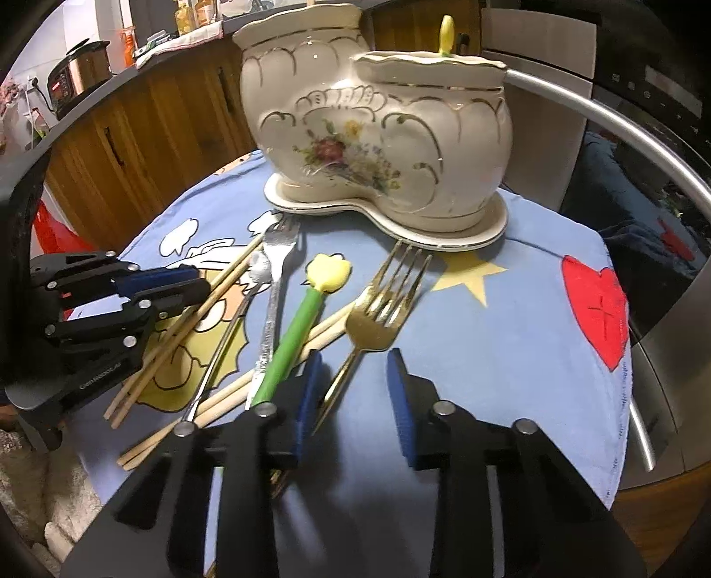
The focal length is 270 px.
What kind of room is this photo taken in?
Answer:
A kitchen
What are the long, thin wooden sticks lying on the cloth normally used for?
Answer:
They are chopsticks, used for picking up food when eating.
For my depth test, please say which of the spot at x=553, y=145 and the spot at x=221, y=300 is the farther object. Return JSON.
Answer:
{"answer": "spot at x=553, y=145"}
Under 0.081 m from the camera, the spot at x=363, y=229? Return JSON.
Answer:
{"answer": false}
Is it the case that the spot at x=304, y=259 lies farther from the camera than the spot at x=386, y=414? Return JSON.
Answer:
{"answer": true}
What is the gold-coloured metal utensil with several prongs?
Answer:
Fork
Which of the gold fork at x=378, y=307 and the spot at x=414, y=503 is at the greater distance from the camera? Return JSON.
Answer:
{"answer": "gold fork at x=378, y=307"}
